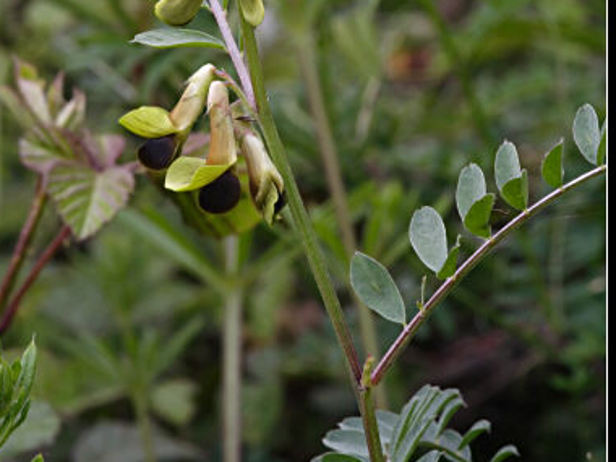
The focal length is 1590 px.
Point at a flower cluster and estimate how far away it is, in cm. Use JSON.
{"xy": [222, 166], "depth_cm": 25.8}
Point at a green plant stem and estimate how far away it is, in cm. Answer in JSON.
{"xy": [297, 205], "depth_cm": 25.3}
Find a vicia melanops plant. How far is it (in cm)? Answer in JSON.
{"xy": [248, 136], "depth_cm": 26.3}
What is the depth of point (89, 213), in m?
0.310
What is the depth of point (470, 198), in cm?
27.1
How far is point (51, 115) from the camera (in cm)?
32.7
